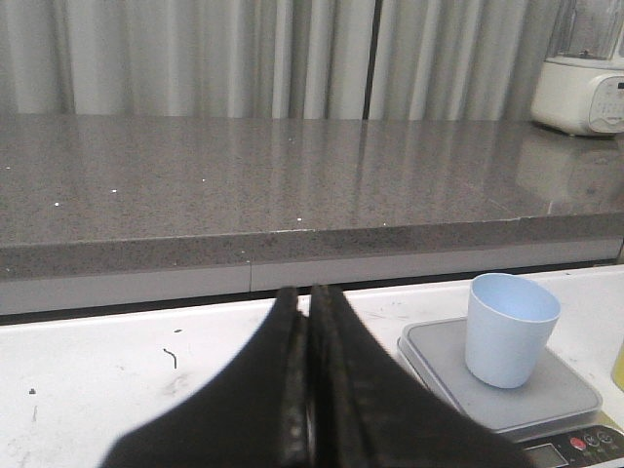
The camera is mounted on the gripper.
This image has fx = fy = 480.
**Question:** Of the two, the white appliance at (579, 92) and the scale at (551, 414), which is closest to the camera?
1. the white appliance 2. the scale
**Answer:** 2

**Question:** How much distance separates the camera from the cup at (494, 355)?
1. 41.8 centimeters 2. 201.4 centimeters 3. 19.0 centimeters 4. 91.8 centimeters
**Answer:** 1

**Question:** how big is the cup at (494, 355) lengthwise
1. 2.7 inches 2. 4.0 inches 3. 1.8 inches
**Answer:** 2

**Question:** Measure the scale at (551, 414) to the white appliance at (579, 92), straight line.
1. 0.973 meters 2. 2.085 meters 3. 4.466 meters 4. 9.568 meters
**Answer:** 1

